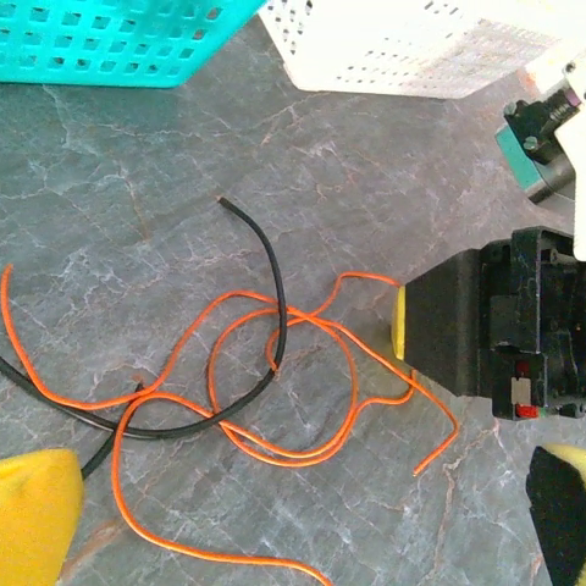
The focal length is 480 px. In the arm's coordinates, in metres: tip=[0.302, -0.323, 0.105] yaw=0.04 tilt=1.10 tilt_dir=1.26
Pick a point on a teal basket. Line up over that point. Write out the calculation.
Teal basket: pixel (137, 43)
Spot straight below the gripper: (158, 517)
Offset right in the image ≈ -0.047 m
Offset up in the image ≈ 0.170 m
Image right, in the arm's axes = (cos(yaw), sin(yaw)) = (cos(0.04), sin(0.04)) = (0.999, 0.040)
Image up, in the arm's axes = (-sin(yaw), cos(yaw)) = (-0.040, 0.999)
Move = offset right × image right + offset up × image up = -0.047 × (0.999, 0.040) + 0.170 × (-0.040, 0.999) = (-0.054, 0.168) m
New position = tip + move = (0.302, -0.323) + (-0.054, 0.168) = (0.248, -0.155) m
Distance to move = √((-0.054)² + 0.168²) = 0.176 m
Lined up before the move (within 0.02 m)? 0.176 ≥ 0.02, so no
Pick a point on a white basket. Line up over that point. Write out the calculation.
White basket: pixel (405, 48)
Spot straight below the gripper: (158, 517)
Offset right in the image ≈ 0.087 m
Offset up in the image ≈ 0.242 m
Image right, in the arm's axes = (cos(yaw), sin(yaw)) = (cos(0.04), sin(0.04)) = (0.999, 0.040)
Image up, in the arm's axes = (-sin(yaw), cos(yaw)) = (-0.040, 0.999)
Move = offset right × image right + offset up × image up = 0.087 × (0.999, 0.040) + 0.242 × (-0.040, 0.999) = (0.077, 0.245) m
New position = tip + move = (0.302, -0.323) + (0.077, 0.245) = (0.379, -0.078) m
Distance to move = √(0.077² + 0.245²) = 0.257 m
Lined up before the move (within 0.02 m)? 0.257 ≥ 0.02, so no
